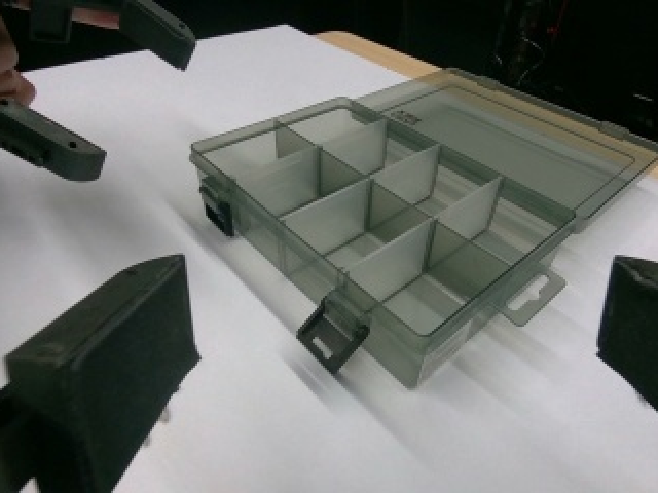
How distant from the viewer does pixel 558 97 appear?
179.4 centimetres

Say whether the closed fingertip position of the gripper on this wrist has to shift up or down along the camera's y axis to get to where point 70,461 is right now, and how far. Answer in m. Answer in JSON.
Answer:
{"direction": "down", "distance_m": 0.019}

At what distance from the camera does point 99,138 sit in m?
0.372

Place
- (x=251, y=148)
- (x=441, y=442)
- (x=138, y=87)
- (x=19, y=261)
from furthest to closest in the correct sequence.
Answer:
(x=138, y=87)
(x=251, y=148)
(x=19, y=261)
(x=441, y=442)

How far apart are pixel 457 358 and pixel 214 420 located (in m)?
0.115

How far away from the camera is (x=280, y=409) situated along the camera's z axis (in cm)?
19.5

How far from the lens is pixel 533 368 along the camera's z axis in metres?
0.209

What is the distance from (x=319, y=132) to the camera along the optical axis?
333mm

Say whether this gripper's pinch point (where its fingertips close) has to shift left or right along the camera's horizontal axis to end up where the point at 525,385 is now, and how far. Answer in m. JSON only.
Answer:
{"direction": "right", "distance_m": 0.076}

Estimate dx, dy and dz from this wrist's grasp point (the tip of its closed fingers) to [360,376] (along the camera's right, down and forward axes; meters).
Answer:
(-0.001, 0.053, 0.096)

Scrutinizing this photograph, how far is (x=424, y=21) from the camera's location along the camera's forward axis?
1523 mm

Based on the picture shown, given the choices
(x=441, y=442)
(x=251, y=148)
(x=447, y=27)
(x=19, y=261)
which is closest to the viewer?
(x=441, y=442)

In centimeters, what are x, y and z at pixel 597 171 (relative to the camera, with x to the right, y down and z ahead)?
(20.9, -5.8, 33.3)

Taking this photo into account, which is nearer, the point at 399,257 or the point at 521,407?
the point at 521,407

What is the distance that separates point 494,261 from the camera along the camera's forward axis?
0.209 metres

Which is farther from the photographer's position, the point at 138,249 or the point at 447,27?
the point at 447,27

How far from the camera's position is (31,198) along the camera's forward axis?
0.310 meters

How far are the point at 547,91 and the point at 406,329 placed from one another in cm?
197.1

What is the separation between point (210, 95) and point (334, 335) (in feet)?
1.065

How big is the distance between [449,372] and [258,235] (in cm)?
12.8

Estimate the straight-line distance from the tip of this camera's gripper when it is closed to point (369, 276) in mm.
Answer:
105

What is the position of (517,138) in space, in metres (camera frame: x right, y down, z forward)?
(0.163, -0.094, 0.376)

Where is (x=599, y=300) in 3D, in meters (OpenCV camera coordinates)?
(0.152, 0.031, 0.241)

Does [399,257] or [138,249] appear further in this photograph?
[138,249]

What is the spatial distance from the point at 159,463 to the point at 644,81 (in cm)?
193.2

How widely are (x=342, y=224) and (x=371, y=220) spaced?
22 mm

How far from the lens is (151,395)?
0.077 meters
